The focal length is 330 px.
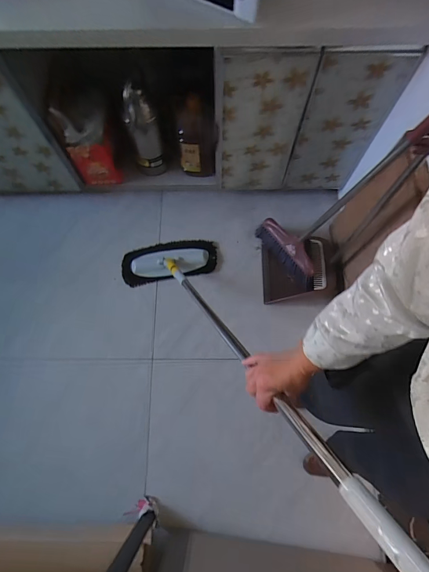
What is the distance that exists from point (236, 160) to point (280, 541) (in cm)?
133.9

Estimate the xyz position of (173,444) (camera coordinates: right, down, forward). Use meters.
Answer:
(-0.148, 0.564, 1.186)

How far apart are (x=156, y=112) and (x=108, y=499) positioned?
1.37 m

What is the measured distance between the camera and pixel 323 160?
1268 millimetres

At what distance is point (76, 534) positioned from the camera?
1035mm

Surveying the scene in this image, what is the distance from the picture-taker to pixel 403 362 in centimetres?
48.5

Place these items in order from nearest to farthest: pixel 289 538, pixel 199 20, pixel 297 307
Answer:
pixel 199 20 → pixel 289 538 → pixel 297 307

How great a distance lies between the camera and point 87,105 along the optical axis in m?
1.25

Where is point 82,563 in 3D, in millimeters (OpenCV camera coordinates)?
(-391, 818, 984)

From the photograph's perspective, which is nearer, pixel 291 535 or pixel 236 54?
pixel 236 54

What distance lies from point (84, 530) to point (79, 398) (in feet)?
1.32

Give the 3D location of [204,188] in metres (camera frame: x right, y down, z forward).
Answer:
(-0.046, -0.441, 1.514)

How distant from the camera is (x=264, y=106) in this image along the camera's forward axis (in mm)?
1039

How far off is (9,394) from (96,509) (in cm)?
53.9

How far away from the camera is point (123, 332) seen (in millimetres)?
1319

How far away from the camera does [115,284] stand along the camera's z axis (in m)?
1.44

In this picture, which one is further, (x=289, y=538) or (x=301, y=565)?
(x=289, y=538)

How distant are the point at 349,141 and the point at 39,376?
4.649ft

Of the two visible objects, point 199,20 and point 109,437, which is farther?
point 109,437

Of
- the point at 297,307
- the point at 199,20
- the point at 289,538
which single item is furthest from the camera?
the point at 297,307

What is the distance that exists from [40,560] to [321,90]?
1603 millimetres

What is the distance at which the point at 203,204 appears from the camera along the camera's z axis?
1591mm

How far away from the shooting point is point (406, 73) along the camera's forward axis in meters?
0.89
